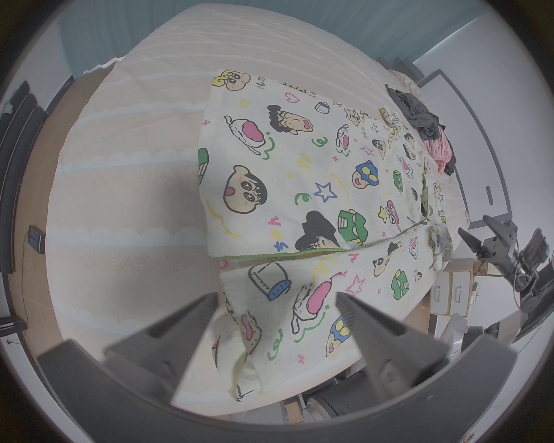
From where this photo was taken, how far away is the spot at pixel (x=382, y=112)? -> 28.7 cm
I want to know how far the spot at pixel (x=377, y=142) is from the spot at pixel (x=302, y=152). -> 18.9 cm
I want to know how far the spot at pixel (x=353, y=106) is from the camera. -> 24.3 cm
